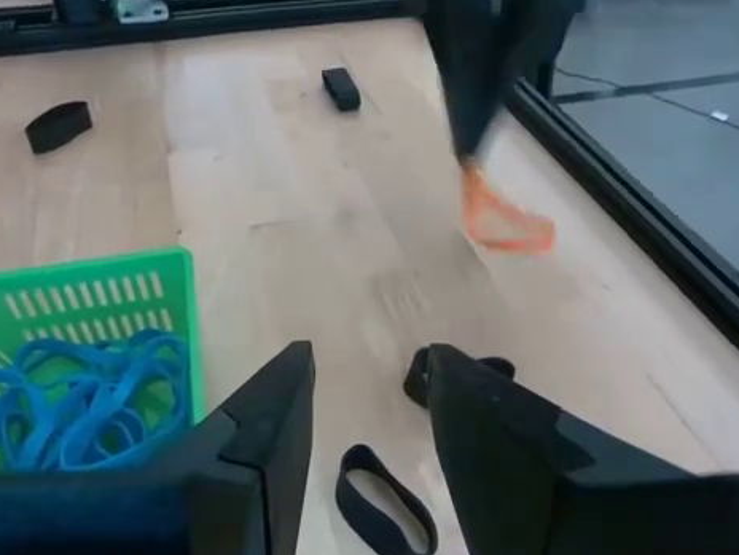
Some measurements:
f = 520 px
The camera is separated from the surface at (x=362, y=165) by 16 inches.
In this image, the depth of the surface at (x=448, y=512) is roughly 9 inches.
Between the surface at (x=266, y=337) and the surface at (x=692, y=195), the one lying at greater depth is the surface at (x=692, y=195).
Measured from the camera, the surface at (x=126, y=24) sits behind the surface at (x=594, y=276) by 6 inches.
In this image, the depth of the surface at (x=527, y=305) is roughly 13 inches.
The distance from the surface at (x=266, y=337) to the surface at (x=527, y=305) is 6 inches.
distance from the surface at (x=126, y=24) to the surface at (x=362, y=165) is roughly 12 inches
